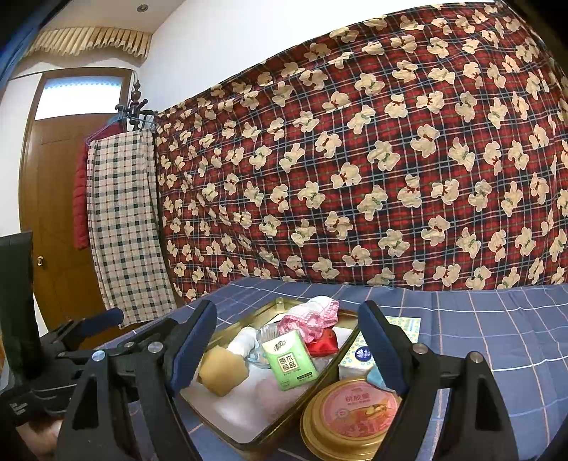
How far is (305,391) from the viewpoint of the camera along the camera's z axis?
0.648 ft

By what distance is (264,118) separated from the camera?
0.580 m

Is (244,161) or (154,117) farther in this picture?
(154,117)

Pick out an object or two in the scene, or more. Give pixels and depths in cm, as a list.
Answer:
- round gold tin (349, 415): 15.5 cm
- green tissue pack (290, 365): 22.8 cm

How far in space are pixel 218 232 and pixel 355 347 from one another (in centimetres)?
69.2

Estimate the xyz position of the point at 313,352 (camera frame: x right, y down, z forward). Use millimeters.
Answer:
(37, 148, 272)

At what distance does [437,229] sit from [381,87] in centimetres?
37.2

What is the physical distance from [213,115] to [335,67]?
1.515 ft

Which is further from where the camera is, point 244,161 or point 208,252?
point 208,252

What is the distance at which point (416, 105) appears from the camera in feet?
1.160

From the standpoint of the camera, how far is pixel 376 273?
1.725ft

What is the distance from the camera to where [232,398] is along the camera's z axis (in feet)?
0.778

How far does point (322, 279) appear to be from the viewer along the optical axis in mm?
611

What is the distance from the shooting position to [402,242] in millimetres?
468

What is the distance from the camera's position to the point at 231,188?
2.243 feet

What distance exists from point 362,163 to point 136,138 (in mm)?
1055

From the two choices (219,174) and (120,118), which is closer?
(219,174)

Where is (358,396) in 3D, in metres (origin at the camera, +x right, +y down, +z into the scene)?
(0.074, 0.158, 0.176)
